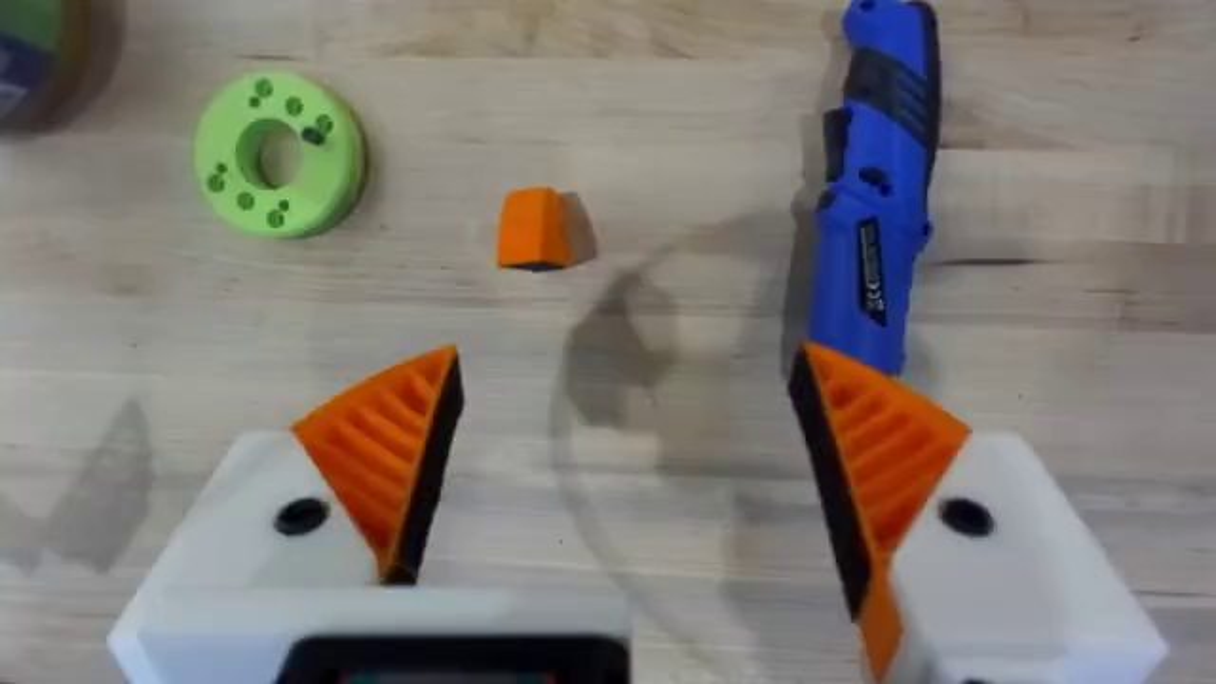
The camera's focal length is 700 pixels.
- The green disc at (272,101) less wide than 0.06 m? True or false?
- false
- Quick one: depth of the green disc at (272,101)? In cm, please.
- The depth is 37 cm.
